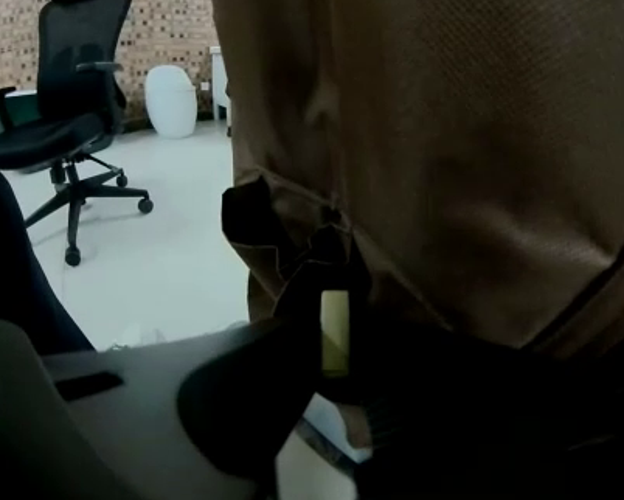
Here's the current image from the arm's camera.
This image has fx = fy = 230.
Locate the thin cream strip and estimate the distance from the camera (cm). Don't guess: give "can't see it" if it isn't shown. (334,331), 11.0cm
